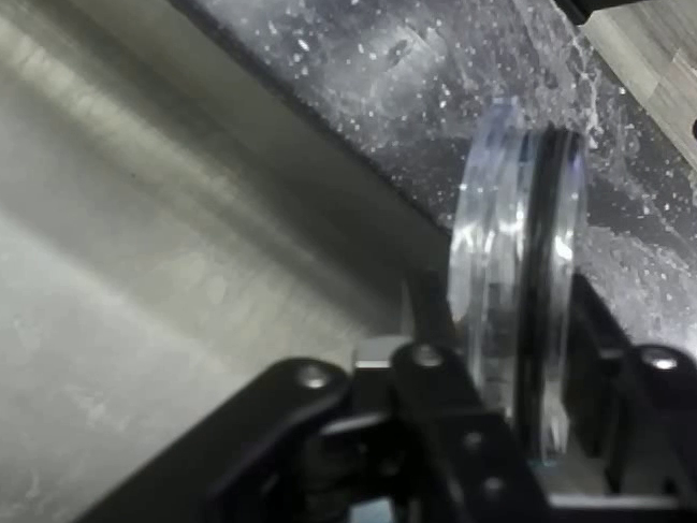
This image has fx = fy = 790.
> Give the range difference of point [18, 257] relative to the dark veined counter at [404, 54].
0.082 m
> Please estimate how far the lid at [517, 247] lies from the dark veined counter at [404, 54].
0.106 m
> If I drew a straight line from point [596, 66] to point [479, 86], how long would it be?
0.050 m
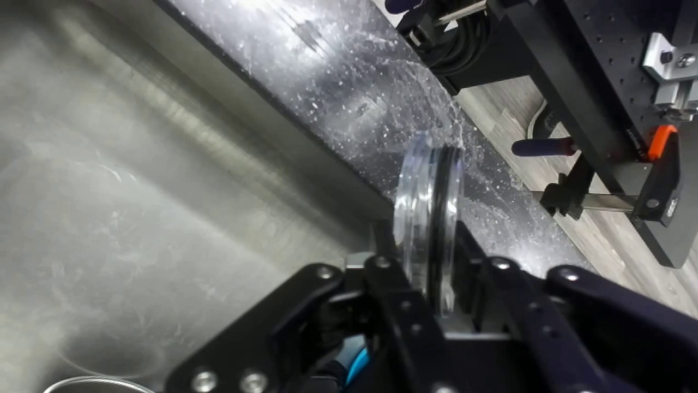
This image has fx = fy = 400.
> Give the range difference of point [651, 278] relative to point [601, 149].
1.652 m
> Please estimate how far point [120, 36] lies from the dark marbled counter at [349, 109].
0.165 m
> If I drew a straight line from the lid at [428, 213] to point [98, 75], how long would it be?
0.250 m
